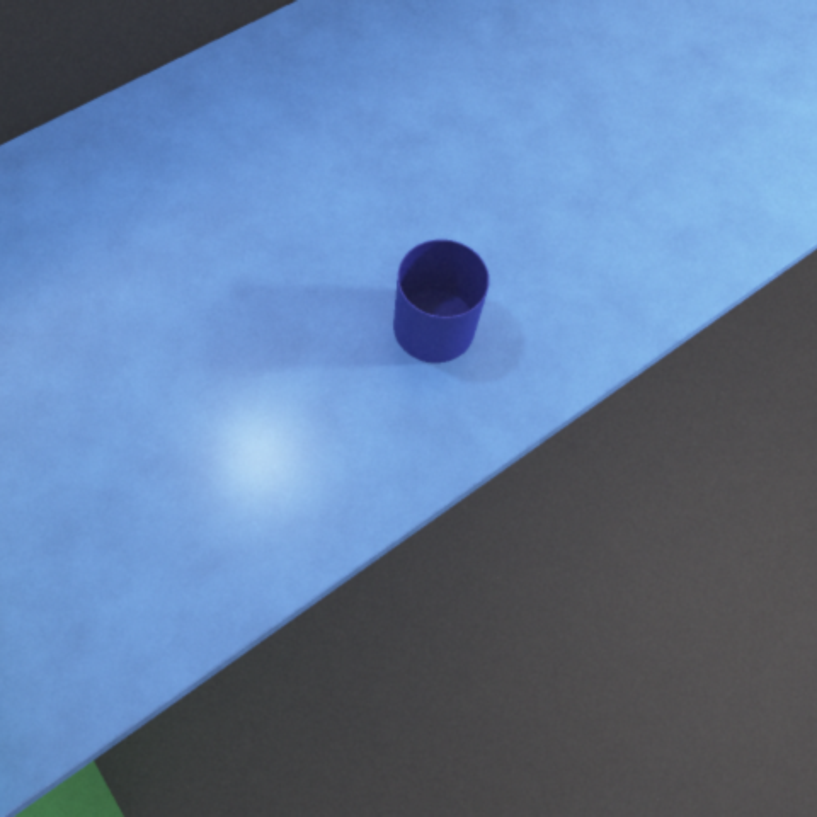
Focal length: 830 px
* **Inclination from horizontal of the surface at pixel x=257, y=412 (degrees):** 0
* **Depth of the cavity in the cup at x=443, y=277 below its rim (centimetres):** 9.5
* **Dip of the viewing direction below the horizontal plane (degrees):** 66
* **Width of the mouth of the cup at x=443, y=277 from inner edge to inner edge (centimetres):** 9.0
